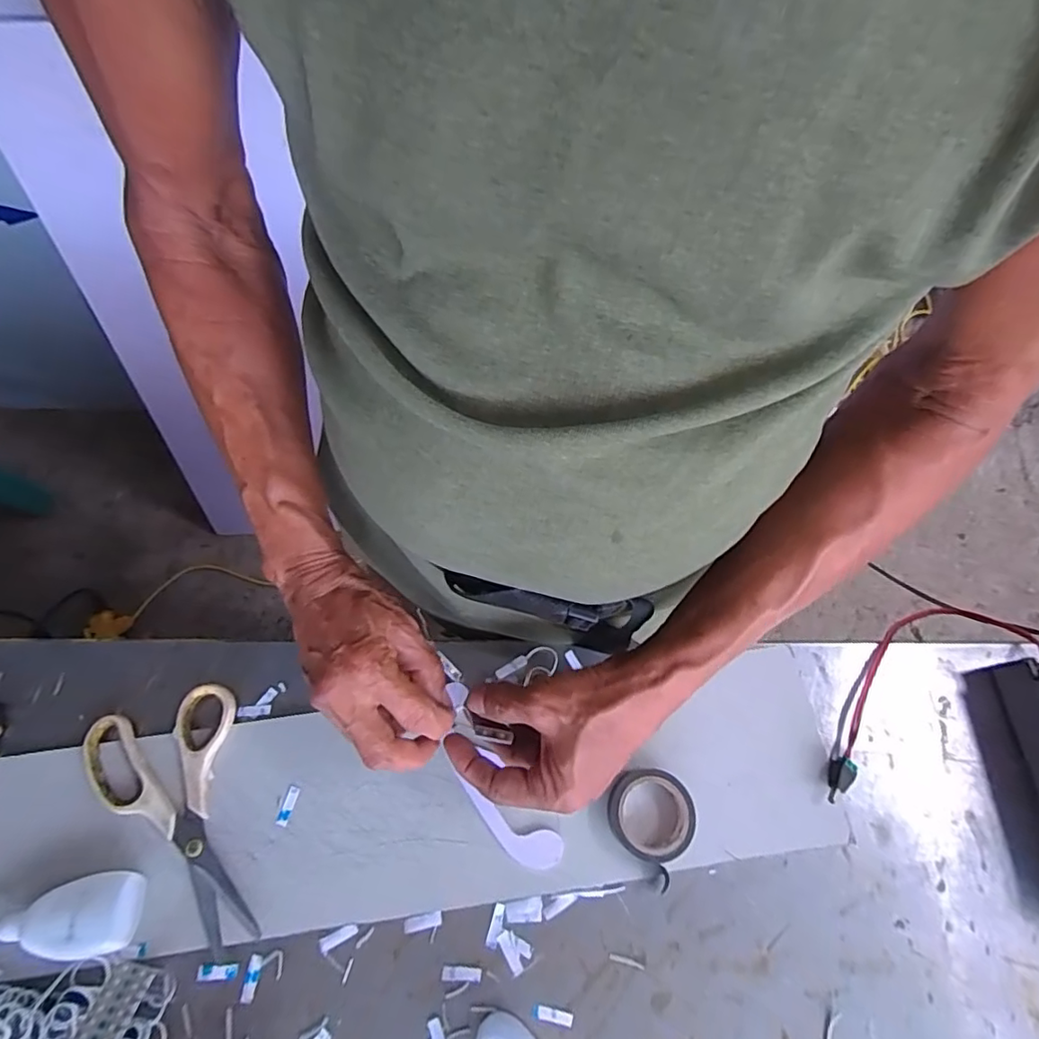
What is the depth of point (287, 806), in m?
0.40
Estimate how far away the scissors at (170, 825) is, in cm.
39.3
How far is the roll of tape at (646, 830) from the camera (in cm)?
39.1
